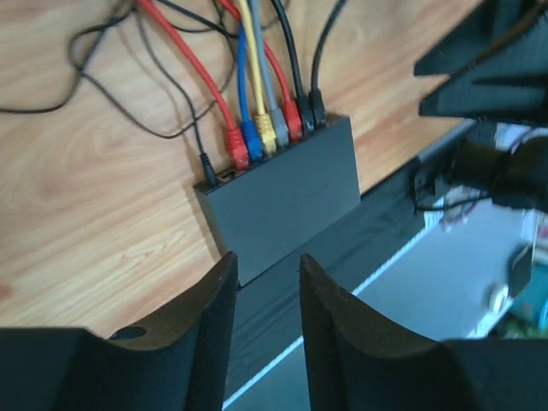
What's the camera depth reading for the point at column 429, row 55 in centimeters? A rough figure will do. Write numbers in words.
Thirty centimetres.
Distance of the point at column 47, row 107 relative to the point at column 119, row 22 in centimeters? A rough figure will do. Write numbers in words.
Seven centimetres.
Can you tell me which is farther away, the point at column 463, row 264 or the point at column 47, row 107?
The point at column 463, row 264.
